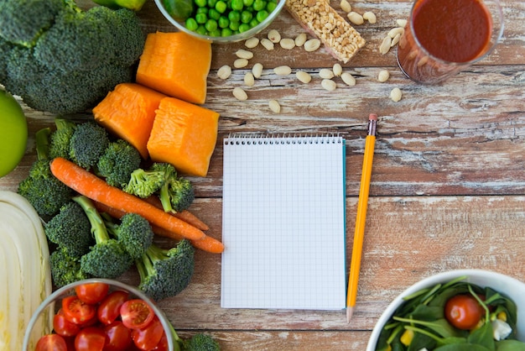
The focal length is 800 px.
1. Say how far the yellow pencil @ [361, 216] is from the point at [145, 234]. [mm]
around 192 millimeters
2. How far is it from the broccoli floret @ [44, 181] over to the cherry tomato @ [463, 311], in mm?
around 374 millimeters
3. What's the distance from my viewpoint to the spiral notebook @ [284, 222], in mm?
around 728 millimeters
